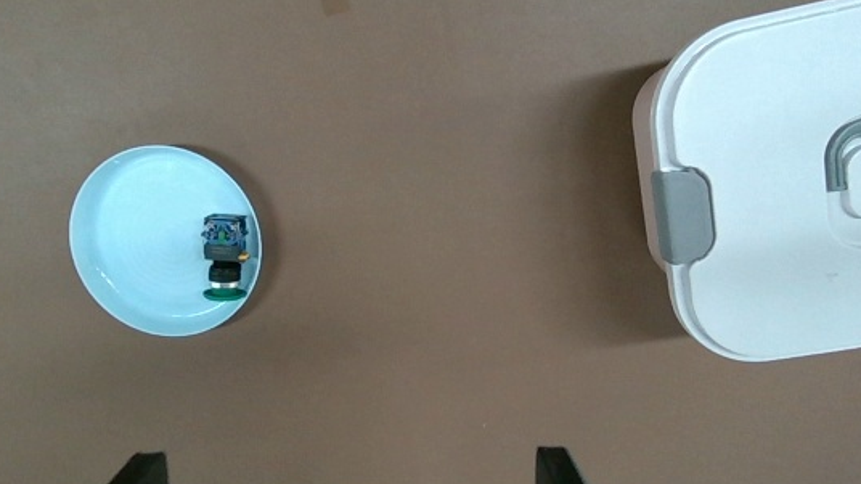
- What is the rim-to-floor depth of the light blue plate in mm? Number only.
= 14
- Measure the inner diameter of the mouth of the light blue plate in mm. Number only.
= 172
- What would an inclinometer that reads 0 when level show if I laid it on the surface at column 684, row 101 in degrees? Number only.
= 2
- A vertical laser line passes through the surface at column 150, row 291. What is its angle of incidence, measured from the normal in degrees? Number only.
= 0
